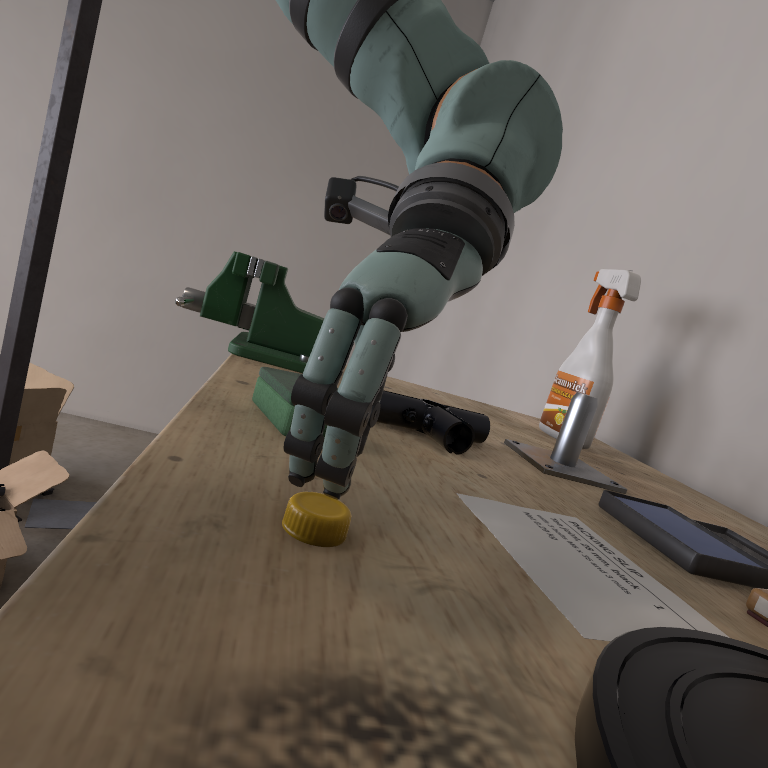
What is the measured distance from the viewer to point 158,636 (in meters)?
0.146

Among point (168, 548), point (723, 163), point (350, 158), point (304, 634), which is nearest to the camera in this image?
point (304, 634)

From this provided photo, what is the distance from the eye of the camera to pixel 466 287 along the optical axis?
23.9 centimetres

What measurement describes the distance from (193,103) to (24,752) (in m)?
2.906

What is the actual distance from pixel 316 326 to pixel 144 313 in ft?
7.456

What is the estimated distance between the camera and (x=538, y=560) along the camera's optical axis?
11.11 inches

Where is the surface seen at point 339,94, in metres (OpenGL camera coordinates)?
(-0.229, 1.492, -2.566)

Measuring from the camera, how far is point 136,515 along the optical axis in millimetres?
205

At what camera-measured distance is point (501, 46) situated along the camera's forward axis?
7.331 feet

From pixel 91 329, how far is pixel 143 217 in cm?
63.8

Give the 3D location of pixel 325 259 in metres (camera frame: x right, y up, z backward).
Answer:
(-0.319, 0.679, -2.715)

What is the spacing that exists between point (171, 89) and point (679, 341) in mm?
2618

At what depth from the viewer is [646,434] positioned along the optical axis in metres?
0.805

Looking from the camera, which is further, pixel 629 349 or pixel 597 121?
pixel 597 121

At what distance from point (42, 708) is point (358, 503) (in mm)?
183

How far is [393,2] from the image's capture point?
0.267 metres

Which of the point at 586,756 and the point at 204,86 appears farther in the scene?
the point at 204,86

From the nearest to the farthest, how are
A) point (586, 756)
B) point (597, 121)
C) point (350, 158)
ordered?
1. point (586, 756)
2. point (597, 121)
3. point (350, 158)

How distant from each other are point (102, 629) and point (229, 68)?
114.63 inches

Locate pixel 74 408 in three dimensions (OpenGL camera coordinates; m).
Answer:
(-1.643, -0.130, -2.645)

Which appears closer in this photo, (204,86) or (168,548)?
(168,548)

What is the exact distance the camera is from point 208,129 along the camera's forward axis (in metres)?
2.495

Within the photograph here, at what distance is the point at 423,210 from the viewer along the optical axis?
0.241 metres
